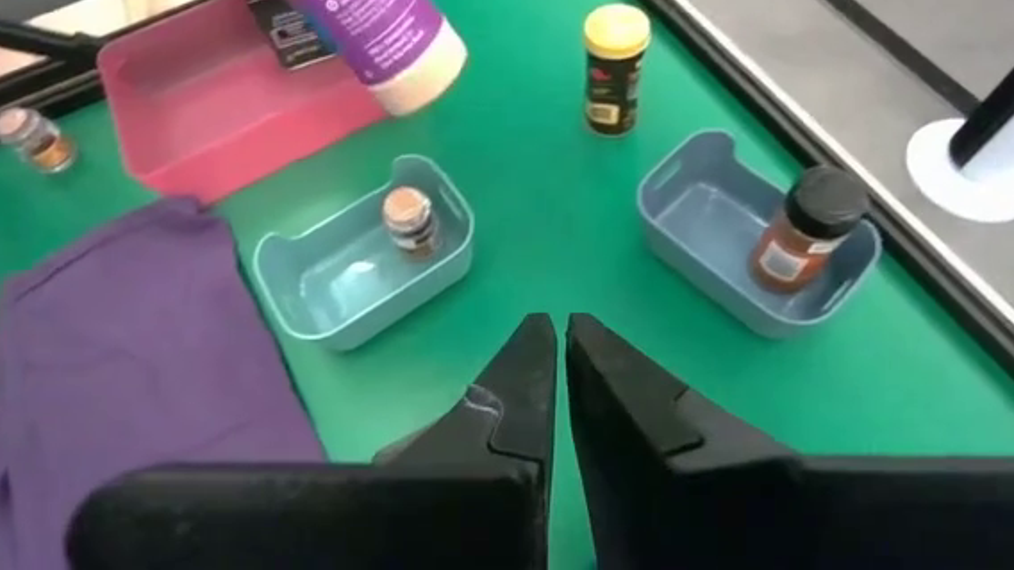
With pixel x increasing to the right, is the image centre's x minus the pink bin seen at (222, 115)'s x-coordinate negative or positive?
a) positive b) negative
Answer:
a) positive
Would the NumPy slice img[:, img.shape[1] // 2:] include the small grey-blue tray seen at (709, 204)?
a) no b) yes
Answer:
b) yes
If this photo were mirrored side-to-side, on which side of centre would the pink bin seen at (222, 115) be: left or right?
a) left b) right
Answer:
b) right
